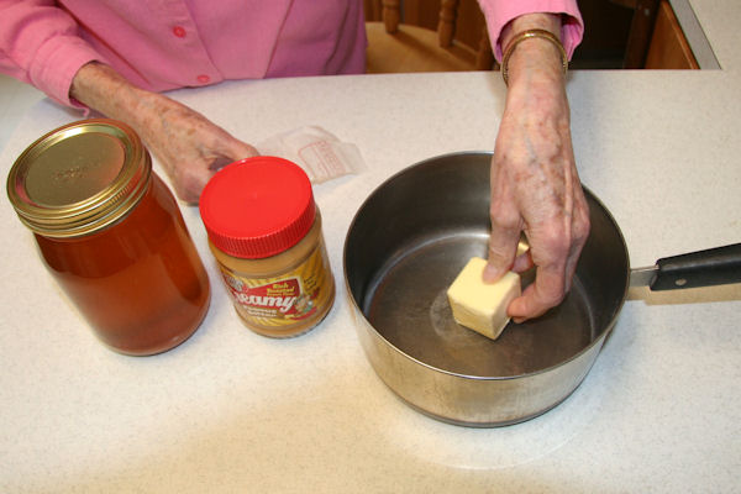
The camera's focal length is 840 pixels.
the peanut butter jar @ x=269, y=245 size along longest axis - 123 mm
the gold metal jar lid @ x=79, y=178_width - 91 mm
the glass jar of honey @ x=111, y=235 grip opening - 94 mm
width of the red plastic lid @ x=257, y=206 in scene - 75 mm
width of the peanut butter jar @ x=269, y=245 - 73 mm
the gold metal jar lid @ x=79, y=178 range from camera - 531 mm
